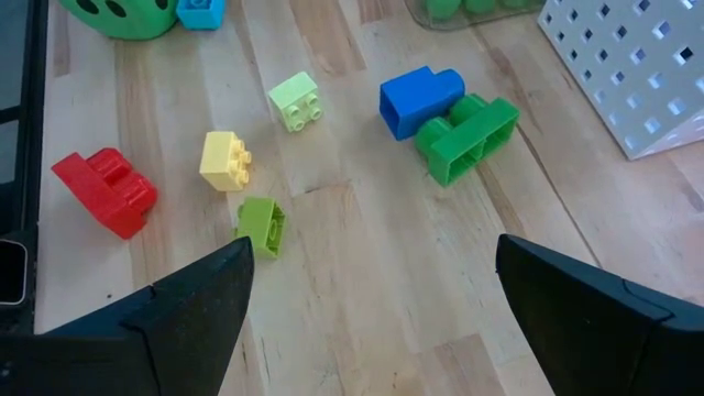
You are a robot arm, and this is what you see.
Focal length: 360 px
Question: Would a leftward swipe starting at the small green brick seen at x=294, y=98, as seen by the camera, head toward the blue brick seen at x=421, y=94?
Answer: no

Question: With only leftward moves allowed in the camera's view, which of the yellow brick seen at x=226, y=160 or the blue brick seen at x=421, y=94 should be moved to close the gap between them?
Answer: the blue brick

